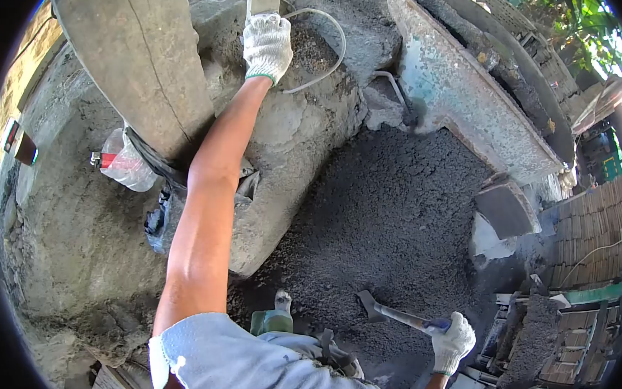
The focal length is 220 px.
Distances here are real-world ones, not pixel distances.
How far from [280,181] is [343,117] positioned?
0.39 meters

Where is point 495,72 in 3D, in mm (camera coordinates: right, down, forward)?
(1021, -689, 757)

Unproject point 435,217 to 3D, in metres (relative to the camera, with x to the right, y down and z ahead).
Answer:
(0.508, 0.095, 0.799)

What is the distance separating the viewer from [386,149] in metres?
0.91

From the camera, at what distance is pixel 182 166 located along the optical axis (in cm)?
30.5

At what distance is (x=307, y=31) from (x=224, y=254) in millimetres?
827

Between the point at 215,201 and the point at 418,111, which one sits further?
the point at 418,111

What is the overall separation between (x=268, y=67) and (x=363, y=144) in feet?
2.37

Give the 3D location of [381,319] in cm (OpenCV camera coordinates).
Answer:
(41.0, 75.5, 112.3)

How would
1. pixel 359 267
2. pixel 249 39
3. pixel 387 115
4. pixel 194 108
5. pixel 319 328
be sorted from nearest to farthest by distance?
pixel 194 108
pixel 249 39
pixel 387 115
pixel 359 267
pixel 319 328

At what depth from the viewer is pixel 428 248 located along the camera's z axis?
0.90m

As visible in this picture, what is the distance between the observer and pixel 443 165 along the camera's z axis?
74.8 centimetres

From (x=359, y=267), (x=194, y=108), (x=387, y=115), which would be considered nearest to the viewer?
(x=194, y=108)

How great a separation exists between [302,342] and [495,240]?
4.275 ft

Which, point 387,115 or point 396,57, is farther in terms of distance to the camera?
point 387,115

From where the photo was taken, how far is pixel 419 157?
0.79 m

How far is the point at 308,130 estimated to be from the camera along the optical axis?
0.78m

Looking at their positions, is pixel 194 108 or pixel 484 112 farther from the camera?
pixel 484 112

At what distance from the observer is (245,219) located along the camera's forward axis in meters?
0.74

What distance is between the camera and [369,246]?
960 millimetres

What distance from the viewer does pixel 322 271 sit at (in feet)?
3.72

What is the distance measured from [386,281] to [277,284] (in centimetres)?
61.6

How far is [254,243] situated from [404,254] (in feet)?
2.17
